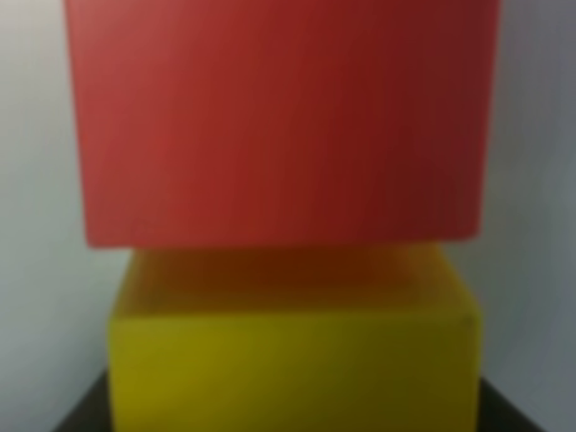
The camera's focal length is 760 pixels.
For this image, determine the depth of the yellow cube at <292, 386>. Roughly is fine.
4 in
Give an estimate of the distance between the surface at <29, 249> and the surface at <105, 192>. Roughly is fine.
2 in
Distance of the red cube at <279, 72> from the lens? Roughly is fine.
3 in
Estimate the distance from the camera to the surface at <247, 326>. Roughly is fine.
4 in
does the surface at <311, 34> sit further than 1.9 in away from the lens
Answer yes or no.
Yes
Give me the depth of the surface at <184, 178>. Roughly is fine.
3 in
